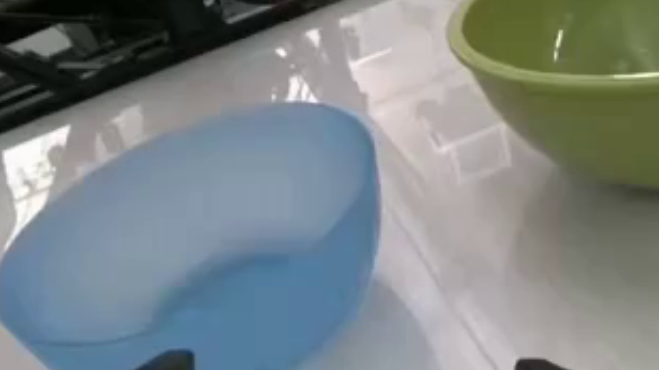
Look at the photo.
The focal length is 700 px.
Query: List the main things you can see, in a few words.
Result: blue bowl, green bowl, black structure at top left, dark gripper tips
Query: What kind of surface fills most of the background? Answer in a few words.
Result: a glossy, reflective white surface
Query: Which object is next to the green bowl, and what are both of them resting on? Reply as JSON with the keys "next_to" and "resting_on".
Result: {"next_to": "blue bowl", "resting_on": "shiny white surface"}
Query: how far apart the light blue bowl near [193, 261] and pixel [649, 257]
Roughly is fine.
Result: ~205 mm
